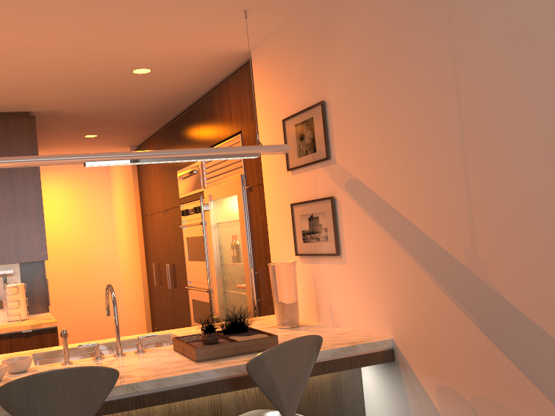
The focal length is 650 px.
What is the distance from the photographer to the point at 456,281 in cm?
250

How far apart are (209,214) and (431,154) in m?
2.91

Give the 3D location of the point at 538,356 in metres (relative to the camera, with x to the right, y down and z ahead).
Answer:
(0.84, 0.48, 2.16)

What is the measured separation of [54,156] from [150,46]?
119 centimetres

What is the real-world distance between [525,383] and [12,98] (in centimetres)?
400

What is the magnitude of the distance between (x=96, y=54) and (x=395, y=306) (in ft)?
7.59

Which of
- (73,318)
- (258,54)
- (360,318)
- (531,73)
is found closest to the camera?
(531,73)

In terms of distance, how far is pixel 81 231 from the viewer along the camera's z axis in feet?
29.4

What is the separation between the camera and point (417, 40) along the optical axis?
261 centimetres

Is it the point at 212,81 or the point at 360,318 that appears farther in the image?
the point at 212,81

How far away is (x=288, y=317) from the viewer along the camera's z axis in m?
3.46

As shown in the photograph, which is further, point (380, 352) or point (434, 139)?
point (380, 352)

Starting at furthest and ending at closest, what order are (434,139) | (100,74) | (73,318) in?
(73,318), (100,74), (434,139)

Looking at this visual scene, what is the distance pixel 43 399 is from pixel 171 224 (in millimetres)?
4330

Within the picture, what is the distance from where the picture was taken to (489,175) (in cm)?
230

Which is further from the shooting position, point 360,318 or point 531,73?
point 360,318

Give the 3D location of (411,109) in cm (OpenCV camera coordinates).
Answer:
(54, -40, 268)

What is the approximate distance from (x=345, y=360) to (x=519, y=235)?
0.98 metres

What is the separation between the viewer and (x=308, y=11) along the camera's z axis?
342 cm

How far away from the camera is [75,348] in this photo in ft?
11.3

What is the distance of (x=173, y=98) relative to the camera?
5.32m

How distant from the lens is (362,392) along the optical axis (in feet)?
10.5

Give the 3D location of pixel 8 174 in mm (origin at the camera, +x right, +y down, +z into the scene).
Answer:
(-2143, -267, 5083)
